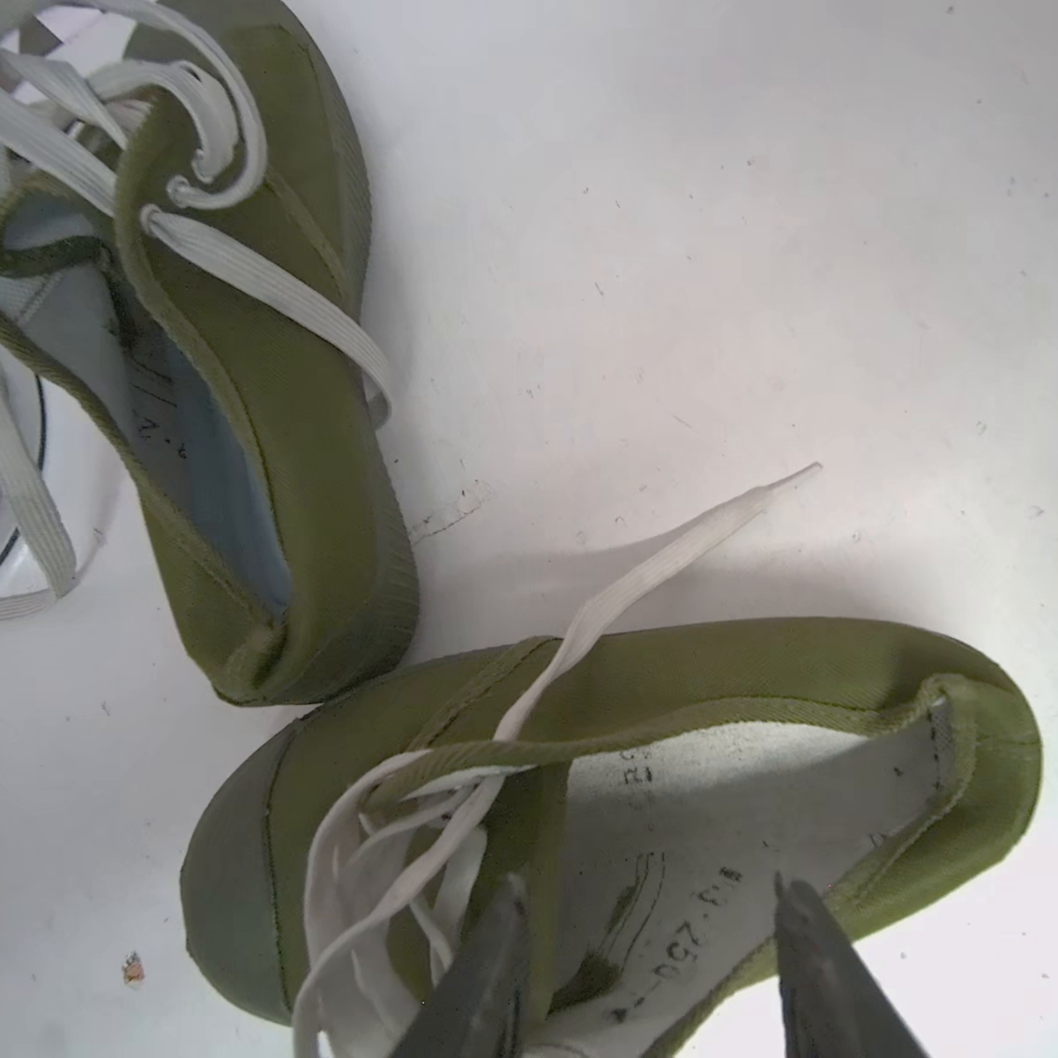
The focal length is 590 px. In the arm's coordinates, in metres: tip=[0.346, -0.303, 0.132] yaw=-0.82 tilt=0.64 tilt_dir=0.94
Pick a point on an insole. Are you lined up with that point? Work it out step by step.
Insole: at (698, 813)
Spot straight below the gripper: (644, 761)
Offset right in the image ≈ 0.017 m
Offset up in the image ≈ -0.015 m
Image right, in the arm's axes = (cos(yaw), sin(yaw)) = (cos(-0.82), sin(-0.82)) = (0.682, -0.731)
Image up, in the arm's axes = (-sin(yaw), cos(yaw)) = (0.731, 0.682)
Move = offset right · image right + offset up · image up = 0.017 · (0.682, -0.731) + (-0.015) · (0.731, 0.682) = (0.001, -0.023) m
Goal = tip + move = (0.346, -0.303) + (0.001, -0.023) = (0.347, -0.326) m
Distance to move = √(0.001² + (-0.023)²) = 0.023 m
Lined up (within 0.02 m)? 0.023 ≥ 0.02, so no
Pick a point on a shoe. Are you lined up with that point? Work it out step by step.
Shoe: at (639, 769)
Spot straight below the gripper: (644, 761)
Offset right in the image ≈ -0.001 m
Offset up in the image ≈ -0.003 m
Image right, in the arm's axes = (cos(yaw), sin(yaw)) = (cos(-0.82), sin(-0.82)) = (0.682, -0.731)
Image up, in the arm's axes = (-sin(yaw), cos(yaw)) = (0.731, 0.682)
Move = offset right · image right + offset up · image up = -0.001 · (0.682, -0.731) + (-0.003) · (0.731, 0.682) = (-0.003, -0.001) m
Goal = tip + move = (0.346, -0.303) + (-0.003, -0.001) = (0.343, -0.304) m
Distance to move = √((-0.003)² + (-0.001)²) = 0.003 m
Lined up (within 0.02 m)? 0.003 < 0.02, so yes
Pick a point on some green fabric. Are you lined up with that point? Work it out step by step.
Green fabric: at (857, 677)
Spot straight below the gripper: (644, 761)
Offset right in the image ≈ 0.060 m
Offset up in the image ≈ 0.028 m
Image right, in the arm's axes = (cos(yaw), sin(yaw)) = (cos(-0.82), sin(-0.82)) = (0.682, -0.731)
Image up, in the arm's axes = (-sin(yaw), cos(yaw)) = (0.731, 0.682)
Move = offset right · image right + offset up · image up = 0.060 · (0.682, -0.731) + 0.028 · (0.731, 0.682) = (0.061, -0.025) m
Goal = tip + move = (0.346, -0.303) + (0.061, -0.025) = (0.407, -0.328) m
Distance to move = √(0.061² + (-0.025)²) = 0.066 m
Lined up (within 0.02 m)? 0.066 ≥ 0.02, so no
